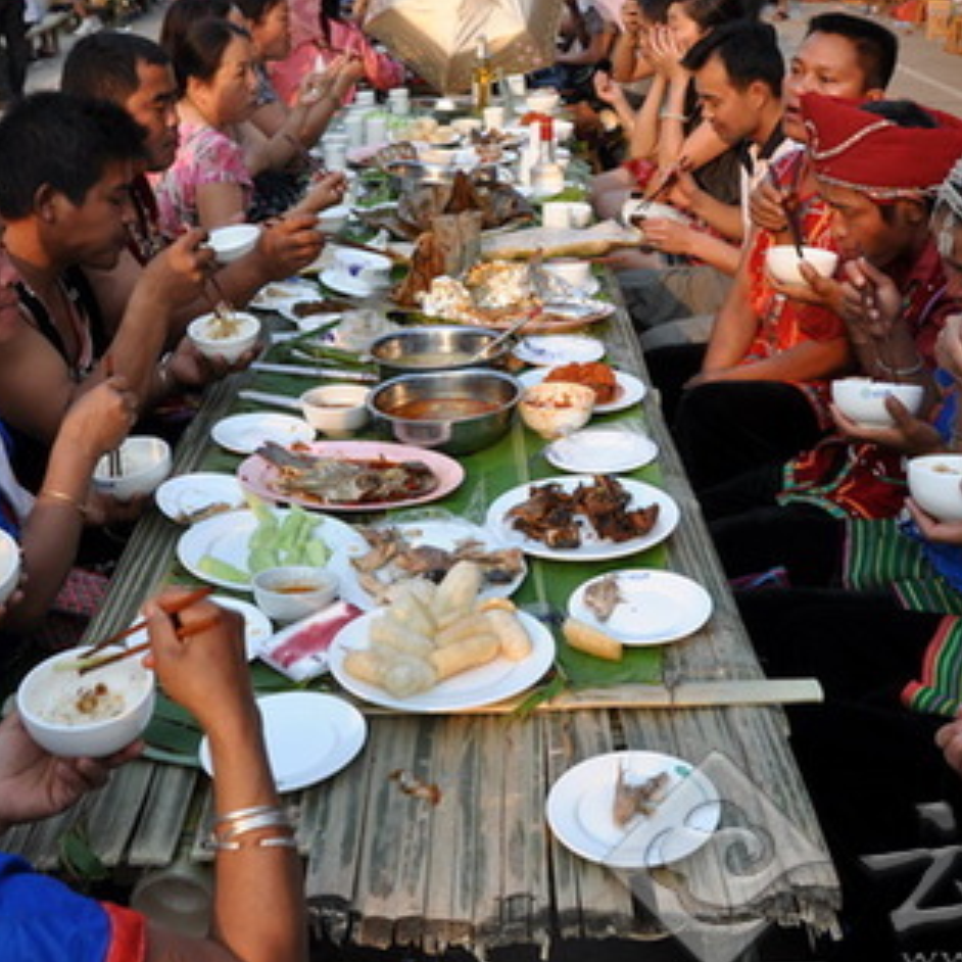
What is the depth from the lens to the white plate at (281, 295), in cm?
414.5
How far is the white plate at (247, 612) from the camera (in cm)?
222.9
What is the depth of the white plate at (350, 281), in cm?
424.2
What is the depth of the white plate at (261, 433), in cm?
308.6
